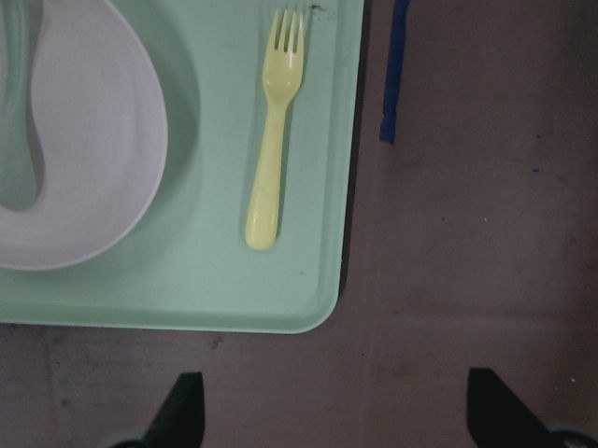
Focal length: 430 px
Question: Report the depth value at point (177, 255).
Answer: 31.6 cm.

Question: the depth at point (134, 406)?
Answer: 35.3 cm.

Question: Can you tell how far the plate at (83, 141) is from the camera?
Answer: 29.0 cm.

Question: Estimate how far from the lens the fork at (276, 141) is.
Answer: 29.1 cm.

